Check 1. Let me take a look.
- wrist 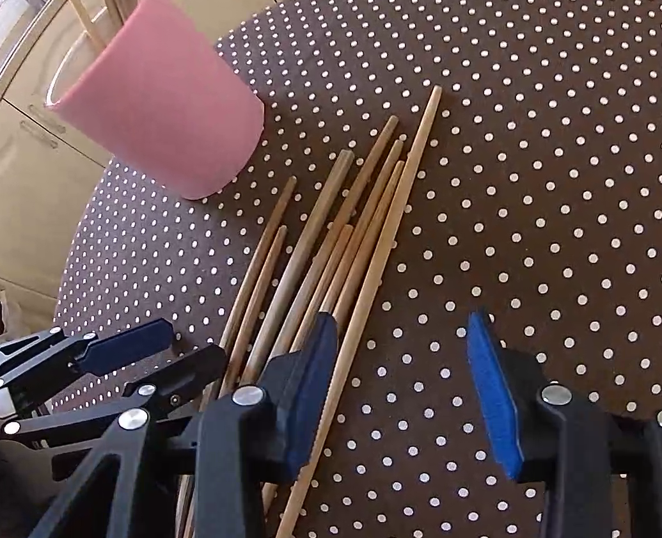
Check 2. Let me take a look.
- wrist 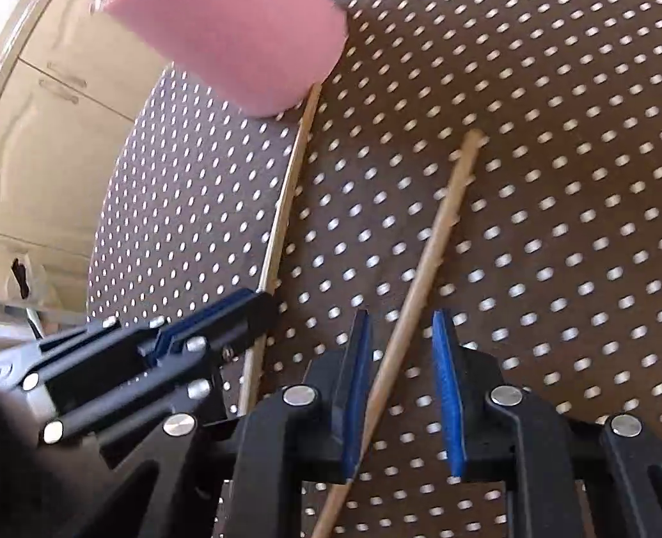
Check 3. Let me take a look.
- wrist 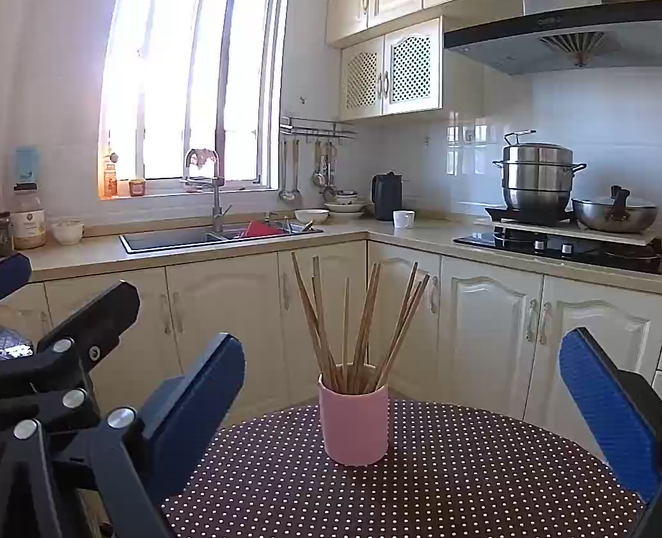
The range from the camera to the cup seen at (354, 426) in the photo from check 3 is 0.422 metres.
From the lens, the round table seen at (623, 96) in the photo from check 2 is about 0.114 metres away.
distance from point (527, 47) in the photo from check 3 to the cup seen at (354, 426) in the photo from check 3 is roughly 1.372 metres
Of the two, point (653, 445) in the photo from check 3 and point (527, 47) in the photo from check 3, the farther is point (527, 47) in the photo from check 3.
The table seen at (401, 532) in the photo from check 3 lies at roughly 0.329 metres from the camera.
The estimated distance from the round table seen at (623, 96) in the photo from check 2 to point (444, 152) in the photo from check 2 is 0.082 metres.
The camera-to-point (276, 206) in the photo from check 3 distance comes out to 2.004 metres.
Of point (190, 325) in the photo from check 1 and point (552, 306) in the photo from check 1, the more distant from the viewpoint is point (190, 325) in the photo from check 1.
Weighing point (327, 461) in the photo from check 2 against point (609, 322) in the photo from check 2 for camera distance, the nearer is point (327, 461) in the photo from check 2.
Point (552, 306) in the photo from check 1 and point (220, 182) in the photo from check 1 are 0.175 metres apart.
